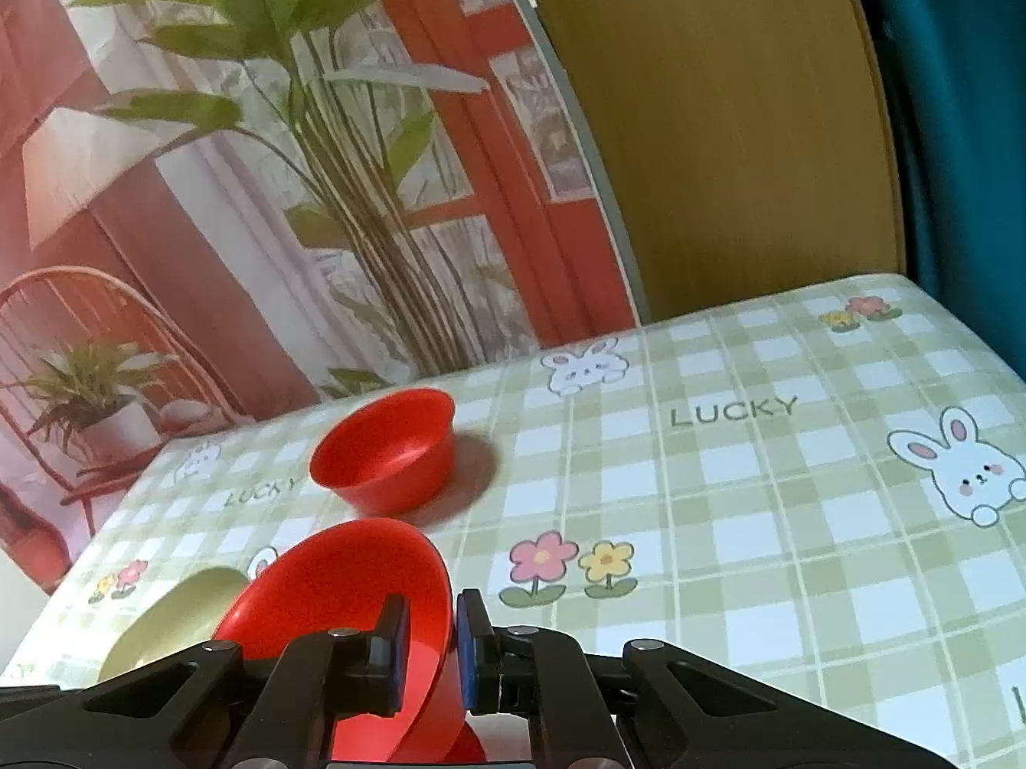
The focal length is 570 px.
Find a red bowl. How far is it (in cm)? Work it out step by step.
Position in the image: (355, 463)
Opposite edges: (327, 488), (451, 426)
Size in the image = √((451 - 327)² + (488 - 426)²) = 139 px
Physical size ≈ 10.4 cm
Depth = focal length × physical size / size in the image = 570 × 10.4 / 139 = 42.6 cm
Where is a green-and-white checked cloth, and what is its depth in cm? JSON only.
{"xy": [789, 549], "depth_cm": 25.2}
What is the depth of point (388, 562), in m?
0.190
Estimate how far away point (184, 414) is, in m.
0.749
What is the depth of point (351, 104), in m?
0.437
